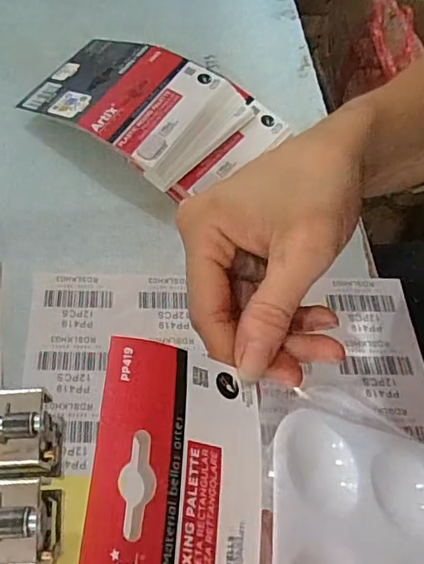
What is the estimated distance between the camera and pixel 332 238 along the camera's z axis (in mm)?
206

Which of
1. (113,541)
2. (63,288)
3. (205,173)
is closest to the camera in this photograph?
(113,541)

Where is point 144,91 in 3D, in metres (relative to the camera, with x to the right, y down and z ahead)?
(-0.051, -0.141, 0.354)

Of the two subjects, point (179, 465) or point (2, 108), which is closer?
point (179, 465)

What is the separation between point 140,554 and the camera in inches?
6.36

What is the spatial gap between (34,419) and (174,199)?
0.212 metres

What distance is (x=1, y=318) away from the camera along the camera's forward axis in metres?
0.299

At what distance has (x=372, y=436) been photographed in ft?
0.767

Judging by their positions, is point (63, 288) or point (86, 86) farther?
point (86, 86)

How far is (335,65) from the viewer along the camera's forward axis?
0.896 meters

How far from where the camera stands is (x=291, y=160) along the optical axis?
0.734 feet

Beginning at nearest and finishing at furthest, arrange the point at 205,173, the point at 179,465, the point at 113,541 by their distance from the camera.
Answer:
1. the point at 113,541
2. the point at 179,465
3. the point at 205,173

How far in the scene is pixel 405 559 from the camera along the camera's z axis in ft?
0.714

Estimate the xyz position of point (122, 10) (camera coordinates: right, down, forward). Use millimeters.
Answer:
(-85, -256, 442)

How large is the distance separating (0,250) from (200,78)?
19.4 centimetres

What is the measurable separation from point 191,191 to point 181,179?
0.45 inches

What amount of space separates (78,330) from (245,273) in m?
0.120

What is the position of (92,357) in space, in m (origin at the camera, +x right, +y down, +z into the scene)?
(-0.074, 0.044, 0.297)

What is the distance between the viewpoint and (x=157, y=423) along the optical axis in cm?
18.1

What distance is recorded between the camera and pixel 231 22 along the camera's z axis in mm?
445

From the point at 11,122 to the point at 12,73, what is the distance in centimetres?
5.7

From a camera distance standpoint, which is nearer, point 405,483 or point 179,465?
point 179,465

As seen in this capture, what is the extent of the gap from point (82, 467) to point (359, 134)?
21.7cm
